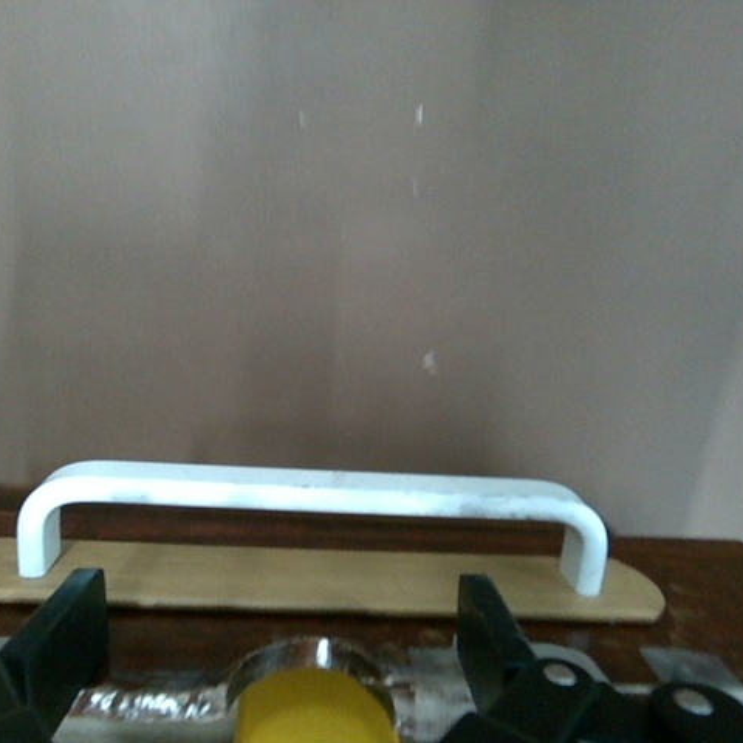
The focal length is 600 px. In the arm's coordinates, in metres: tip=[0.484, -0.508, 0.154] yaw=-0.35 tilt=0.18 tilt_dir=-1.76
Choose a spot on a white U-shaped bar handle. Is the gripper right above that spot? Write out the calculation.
White U-shaped bar handle: at (147, 483)
Going straight down, the gripper lands at: (290, 413)
Error right in the picture ≈ -0.044 m
Error up in the picture ≈ 0.020 m, ignoring height (the point only appears below the landing spot because of the viewpoint)
Picture right, in the arm's axes = (cos(yaw), sin(yaw)) = (cos(-0.35), sin(-0.35)) = (0.939, -0.343)
Picture up, in the arm's axes = (-sin(yaw), cos(yaw)) = (0.343, 0.939)
Move = error right * picture right + error up * picture up = -0.044 * (0.939, -0.343) + 0.020 * (0.343, 0.939) = (-0.034, 0.034) m
Goal = tip + move = (0.484, -0.508) + (-0.034, 0.034) = (0.450, -0.474) m
Length of the move = sqrt((-0.034)^2 + 0.034^2) = 0.048 m
Lined up (within 0.02 m)? 0.048 >= 0.02, so no
